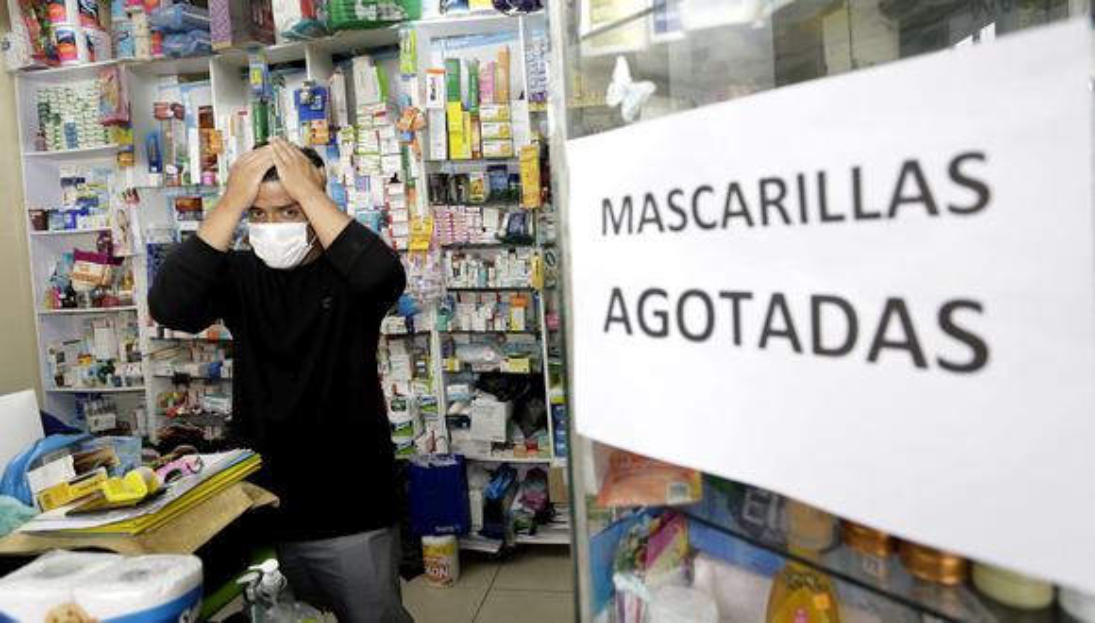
The distance from the camera to the yellow product box at [70, 489] is 1.36 m.
In the real world, the longest dimension of the yellow product box at [70, 489] is about 0.13 m.
The Euclidean distance from the black long-sleeve shirt at [301, 370] to the white face mask at [280, 242] measures 0.28 m.
